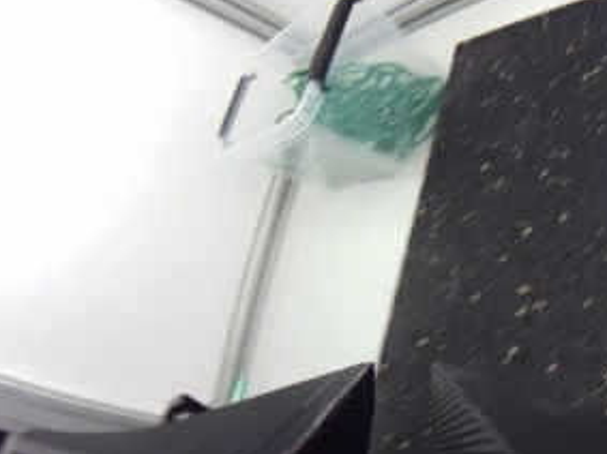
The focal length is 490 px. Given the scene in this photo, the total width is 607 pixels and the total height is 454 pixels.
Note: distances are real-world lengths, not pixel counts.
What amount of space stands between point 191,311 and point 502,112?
1.896 feet

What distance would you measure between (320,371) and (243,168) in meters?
0.40

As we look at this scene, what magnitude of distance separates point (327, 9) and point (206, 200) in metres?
0.40

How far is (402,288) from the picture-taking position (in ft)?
1.60

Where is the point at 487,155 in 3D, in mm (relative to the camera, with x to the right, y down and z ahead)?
(174, -70, 438)

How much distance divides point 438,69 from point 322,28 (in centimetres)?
15.1

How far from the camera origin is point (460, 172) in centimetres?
46.6

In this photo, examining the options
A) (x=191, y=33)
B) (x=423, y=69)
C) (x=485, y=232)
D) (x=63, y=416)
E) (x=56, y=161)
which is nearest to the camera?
(x=485, y=232)

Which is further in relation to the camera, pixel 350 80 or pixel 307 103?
pixel 350 80

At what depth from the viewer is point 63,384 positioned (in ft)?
2.26

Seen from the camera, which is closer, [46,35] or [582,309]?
[582,309]

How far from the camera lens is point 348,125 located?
49.4 centimetres

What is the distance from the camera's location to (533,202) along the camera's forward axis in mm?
370

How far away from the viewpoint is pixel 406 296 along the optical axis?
1.564ft

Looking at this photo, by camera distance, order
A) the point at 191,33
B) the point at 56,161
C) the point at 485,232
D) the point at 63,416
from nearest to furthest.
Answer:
the point at 485,232
the point at 63,416
the point at 56,161
the point at 191,33

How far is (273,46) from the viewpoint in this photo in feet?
2.14

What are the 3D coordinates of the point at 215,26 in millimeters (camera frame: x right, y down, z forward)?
(-170, -354, 816)

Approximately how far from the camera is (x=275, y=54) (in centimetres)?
67.0

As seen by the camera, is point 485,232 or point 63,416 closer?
point 485,232

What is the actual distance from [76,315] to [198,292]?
0.21m

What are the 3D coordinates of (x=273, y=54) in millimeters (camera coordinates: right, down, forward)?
(-50, -246, 672)

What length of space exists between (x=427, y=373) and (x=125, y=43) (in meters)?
0.69

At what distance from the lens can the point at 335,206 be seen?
697 millimetres
